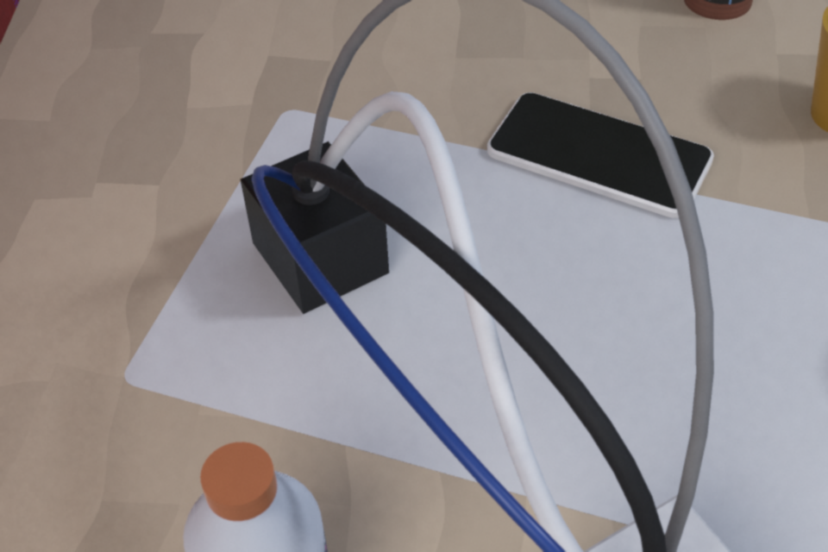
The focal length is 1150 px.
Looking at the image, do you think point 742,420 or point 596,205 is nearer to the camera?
point 742,420

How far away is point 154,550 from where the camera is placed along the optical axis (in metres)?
0.62

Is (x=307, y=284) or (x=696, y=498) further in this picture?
(x=307, y=284)

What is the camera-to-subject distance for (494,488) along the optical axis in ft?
1.44

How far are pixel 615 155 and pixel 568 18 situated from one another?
0.36m

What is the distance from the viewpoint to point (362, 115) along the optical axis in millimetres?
638

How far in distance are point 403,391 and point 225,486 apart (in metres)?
0.08

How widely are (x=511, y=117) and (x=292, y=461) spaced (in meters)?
0.31

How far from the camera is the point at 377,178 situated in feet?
2.63

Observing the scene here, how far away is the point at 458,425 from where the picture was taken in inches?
26.38

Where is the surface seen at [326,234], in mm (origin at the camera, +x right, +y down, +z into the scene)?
(-52, -25, 686)

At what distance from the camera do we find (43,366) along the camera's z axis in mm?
706

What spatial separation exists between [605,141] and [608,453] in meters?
0.40

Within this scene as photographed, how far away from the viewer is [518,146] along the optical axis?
2.654 ft

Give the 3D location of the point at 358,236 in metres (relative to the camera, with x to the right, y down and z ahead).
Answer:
(-0.034, -0.024, 0.703)

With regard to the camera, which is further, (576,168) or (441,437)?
(576,168)

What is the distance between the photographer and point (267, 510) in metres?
0.48
